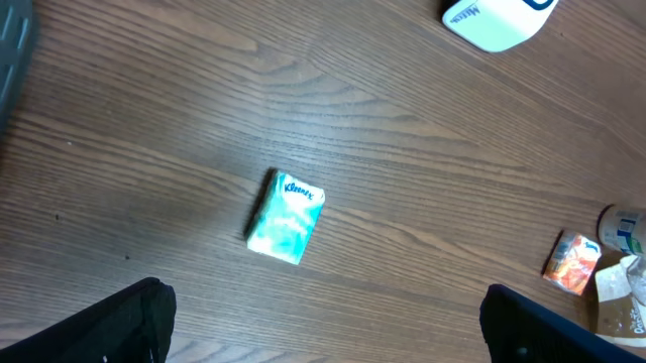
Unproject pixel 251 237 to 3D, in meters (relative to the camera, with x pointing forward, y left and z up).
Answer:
(0.290, 0.064, -0.050)

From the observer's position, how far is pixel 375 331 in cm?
37.6

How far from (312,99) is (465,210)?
9.12 inches

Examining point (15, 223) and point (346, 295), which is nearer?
point (15, 223)

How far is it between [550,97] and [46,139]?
0.552 m

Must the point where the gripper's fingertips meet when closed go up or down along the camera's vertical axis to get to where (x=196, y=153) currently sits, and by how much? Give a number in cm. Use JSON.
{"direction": "up", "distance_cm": 5.8}

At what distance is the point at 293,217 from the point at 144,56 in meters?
0.185

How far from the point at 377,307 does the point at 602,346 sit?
0.332 m

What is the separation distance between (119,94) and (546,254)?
0.546 meters

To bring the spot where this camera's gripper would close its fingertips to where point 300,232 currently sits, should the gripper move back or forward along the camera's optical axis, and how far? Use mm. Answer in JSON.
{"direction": "forward", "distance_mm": 206}

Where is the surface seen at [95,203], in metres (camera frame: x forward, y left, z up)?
(0.272, 0.191, -0.018)

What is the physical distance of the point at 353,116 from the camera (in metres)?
0.340

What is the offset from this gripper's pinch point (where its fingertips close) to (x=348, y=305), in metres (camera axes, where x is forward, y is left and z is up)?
(0.265, -0.028, -0.103)

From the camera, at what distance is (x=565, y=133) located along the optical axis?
1.461 feet

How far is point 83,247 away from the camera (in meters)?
0.272

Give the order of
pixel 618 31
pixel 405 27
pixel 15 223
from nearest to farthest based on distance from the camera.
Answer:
1. pixel 15 223
2. pixel 405 27
3. pixel 618 31

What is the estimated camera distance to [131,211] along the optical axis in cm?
28.1

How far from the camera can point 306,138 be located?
12.81 inches

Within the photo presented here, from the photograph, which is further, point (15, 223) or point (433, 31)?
point (433, 31)

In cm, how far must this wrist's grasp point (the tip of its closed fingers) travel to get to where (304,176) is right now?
23.7

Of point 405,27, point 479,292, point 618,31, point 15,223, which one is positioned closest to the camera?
point 15,223

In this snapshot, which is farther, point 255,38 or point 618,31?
point 618,31

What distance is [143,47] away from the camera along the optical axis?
271 mm

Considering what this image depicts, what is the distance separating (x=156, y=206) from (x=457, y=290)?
1.170 ft

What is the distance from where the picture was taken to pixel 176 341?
305 millimetres

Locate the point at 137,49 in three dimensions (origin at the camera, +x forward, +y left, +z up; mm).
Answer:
(270, 155, 109)

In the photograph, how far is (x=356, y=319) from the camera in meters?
0.366
